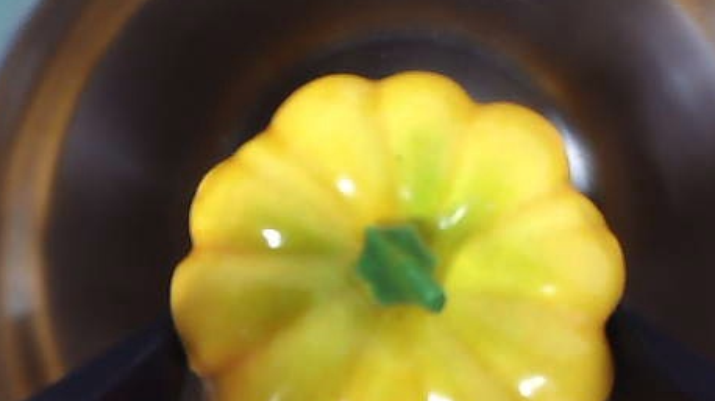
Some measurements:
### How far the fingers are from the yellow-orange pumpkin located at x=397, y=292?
1.1 inches.

